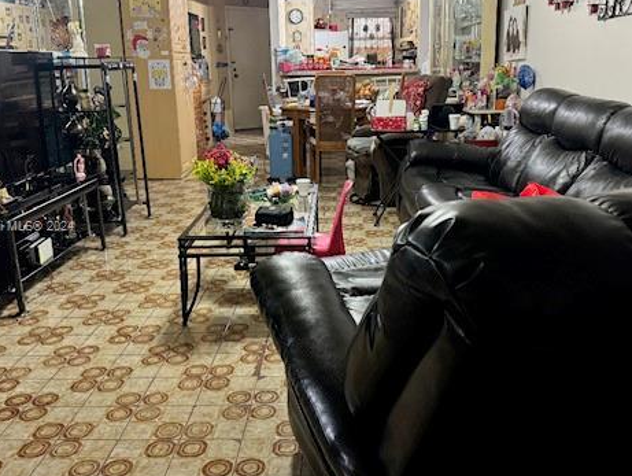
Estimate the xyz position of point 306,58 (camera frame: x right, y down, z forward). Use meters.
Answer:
(-0.14, -2.59, 8.50)

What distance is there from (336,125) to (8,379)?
3673 mm

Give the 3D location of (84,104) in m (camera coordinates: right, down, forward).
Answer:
(-1.76, -1.01, 4.52)

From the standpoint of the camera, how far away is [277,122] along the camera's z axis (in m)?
5.95

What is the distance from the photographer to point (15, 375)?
253cm

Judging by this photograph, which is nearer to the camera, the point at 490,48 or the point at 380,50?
the point at 490,48

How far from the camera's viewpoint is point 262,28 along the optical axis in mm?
10667

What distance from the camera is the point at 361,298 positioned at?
2.05 metres

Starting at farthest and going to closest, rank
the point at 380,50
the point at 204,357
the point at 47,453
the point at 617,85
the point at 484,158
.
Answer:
the point at 380,50 → the point at 484,158 → the point at 617,85 → the point at 204,357 → the point at 47,453

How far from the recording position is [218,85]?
10.0m

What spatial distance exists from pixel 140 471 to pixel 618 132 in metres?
2.43

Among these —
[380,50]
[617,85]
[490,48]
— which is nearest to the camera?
[617,85]

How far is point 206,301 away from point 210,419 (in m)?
1.12

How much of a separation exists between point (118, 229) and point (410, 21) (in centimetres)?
636

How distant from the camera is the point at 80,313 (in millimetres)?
3127

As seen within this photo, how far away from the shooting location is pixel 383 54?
32.8ft

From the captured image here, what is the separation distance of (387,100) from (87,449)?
12.3 ft

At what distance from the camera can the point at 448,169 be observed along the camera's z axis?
412 cm

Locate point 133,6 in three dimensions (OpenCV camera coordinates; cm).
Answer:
(-183, -233, 595)

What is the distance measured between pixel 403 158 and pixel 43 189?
99.6 inches

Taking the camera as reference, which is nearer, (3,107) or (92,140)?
(3,107)

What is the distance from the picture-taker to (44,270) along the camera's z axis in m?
3.76

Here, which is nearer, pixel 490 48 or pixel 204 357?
pixel 204 357
